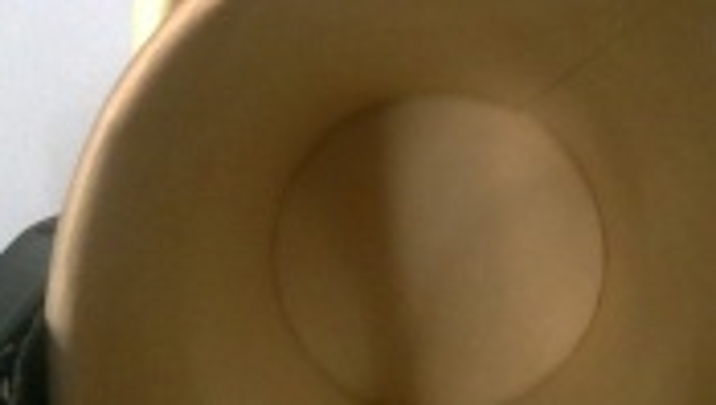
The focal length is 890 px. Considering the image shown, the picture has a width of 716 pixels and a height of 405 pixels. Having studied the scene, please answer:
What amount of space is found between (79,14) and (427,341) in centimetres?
25.0

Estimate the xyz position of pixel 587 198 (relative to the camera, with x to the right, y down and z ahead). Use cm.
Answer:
(3.4, -0.1, 13.1)

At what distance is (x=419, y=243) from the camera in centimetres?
13.7

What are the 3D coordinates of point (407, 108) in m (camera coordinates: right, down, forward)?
(0.007, -0.014, 0.132)

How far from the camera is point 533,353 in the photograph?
138 millimetres

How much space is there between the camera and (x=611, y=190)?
11.7 cm

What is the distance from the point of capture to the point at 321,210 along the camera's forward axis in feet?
0.447

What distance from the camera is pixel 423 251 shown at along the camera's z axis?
0.137 meters

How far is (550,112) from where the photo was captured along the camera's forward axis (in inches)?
4.66

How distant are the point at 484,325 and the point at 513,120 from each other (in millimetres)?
32

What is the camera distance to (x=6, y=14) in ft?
1.107

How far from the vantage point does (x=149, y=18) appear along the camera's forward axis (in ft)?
0.646

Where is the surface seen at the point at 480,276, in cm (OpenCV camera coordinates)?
(1.9, 1.1, 13.7)

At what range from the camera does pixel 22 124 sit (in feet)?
1.103
